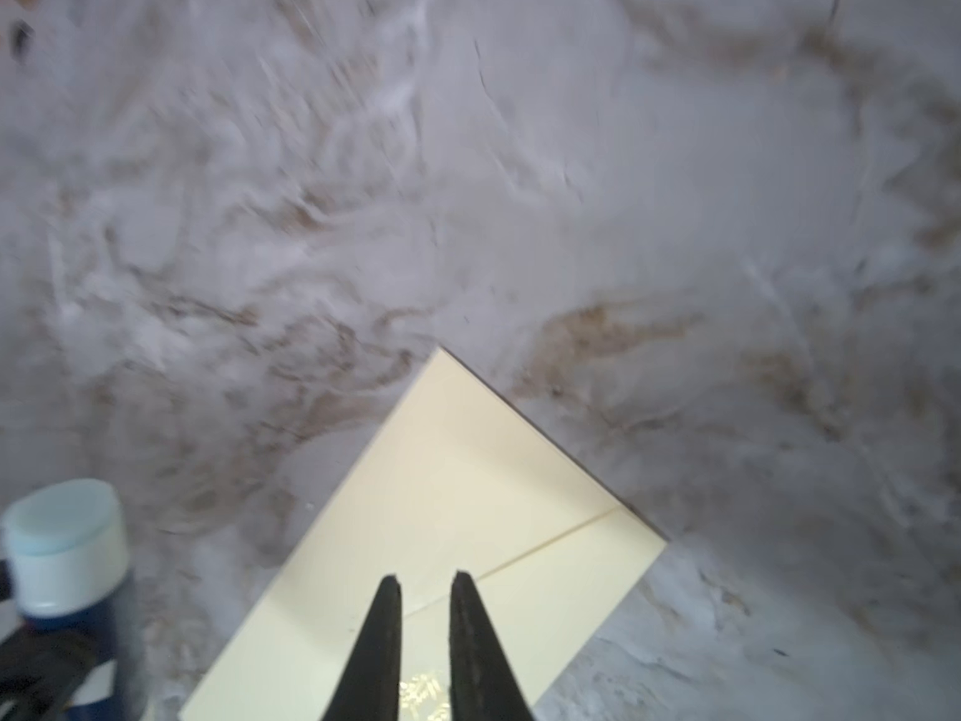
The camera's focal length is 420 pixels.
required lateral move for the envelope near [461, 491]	Right
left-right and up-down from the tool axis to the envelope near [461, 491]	Right by 17 millimeters, down by 38 millimeters
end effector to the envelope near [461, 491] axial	71 millimeters
